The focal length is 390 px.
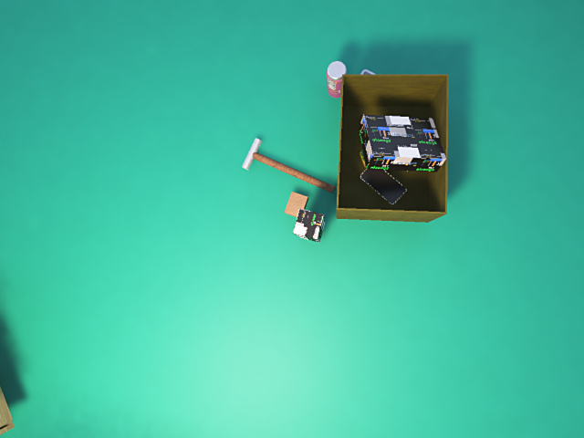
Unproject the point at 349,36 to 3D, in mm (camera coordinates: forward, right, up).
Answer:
(1376, 206, 647)

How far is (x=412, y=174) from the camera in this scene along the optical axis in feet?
4.24

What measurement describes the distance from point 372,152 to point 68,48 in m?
1.26

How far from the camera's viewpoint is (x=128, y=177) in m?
1.41

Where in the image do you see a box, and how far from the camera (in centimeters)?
[296,203], 129.0 centimeters

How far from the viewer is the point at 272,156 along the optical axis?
135.6cm

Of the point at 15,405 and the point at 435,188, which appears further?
the point at 15,405

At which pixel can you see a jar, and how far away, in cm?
[335,78], 121.7 cm

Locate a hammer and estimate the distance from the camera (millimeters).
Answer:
(282, 167), 1322 millimeters

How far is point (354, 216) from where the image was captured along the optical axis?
1225 mm

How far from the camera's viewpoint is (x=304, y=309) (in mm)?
1283

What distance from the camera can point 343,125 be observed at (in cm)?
133.8

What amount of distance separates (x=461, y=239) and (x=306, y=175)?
0.55 m

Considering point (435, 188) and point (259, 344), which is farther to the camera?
point (259, 344)

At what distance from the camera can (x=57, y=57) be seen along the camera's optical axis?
1.50 metres

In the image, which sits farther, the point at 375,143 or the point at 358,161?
the point at 358,161

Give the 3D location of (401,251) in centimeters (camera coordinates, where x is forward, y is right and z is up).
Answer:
(127.1, 35.8, -10.6)

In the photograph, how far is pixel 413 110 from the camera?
1.32m

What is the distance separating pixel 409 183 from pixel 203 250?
2.411ft

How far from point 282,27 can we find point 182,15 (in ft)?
1.28
